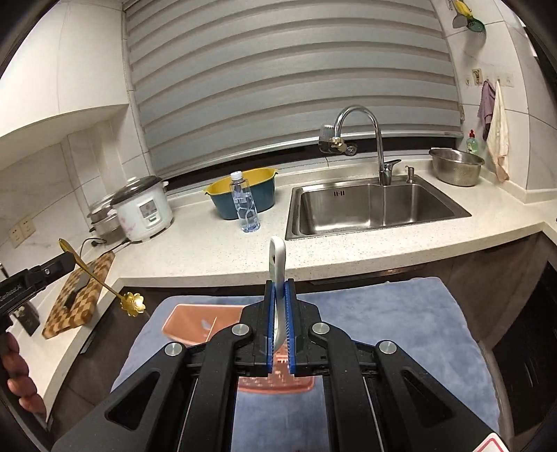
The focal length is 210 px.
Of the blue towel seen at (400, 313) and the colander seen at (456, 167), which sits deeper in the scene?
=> The colander, I'd say.
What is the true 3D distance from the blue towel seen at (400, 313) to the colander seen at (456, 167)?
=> approx 67.3 centimetres
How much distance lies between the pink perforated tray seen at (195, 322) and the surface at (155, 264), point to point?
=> Straight line: 39.8 centimetres.
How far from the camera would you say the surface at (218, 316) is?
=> Close to 27.6 centimetres.
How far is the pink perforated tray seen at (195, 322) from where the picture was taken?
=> Its depth is about 28.9 centimetres.
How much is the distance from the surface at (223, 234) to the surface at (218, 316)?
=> My estimate is 41.0 centimetres.
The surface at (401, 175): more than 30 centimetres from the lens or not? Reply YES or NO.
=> YES
